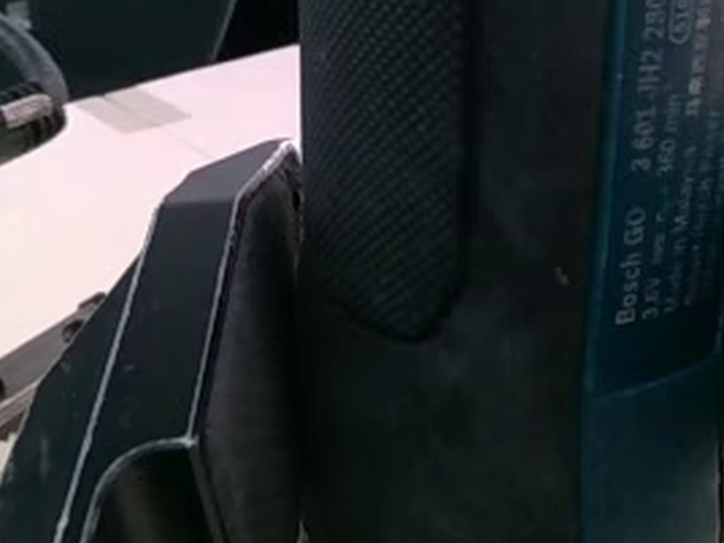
What is the distance between the camera and pixel (158, 317) in metres? Tell me briefly.
It's roughly 0.072 m from the lens.
Where along the depth axis is pixel (682, 244), counting from the camera in metres? Tell me briefly.
Roughly 0.076 m.
What depth does the camera see pixel (622, 271) at in metres? Tell me briefly.
The depth is 0.075 m.
For this image, determine the depth of pixel (525, 155). Answer in metres. Tell me briefly.
I'd estimate 0.072 m.
Find the depth of pixel (533, 522). Answer in metres. Tell me briefly.
0.085 m from the camera.
What's the distance from my viewpoint to pixel (395, 128) in metres? Tell me briefly.
0.075 m.
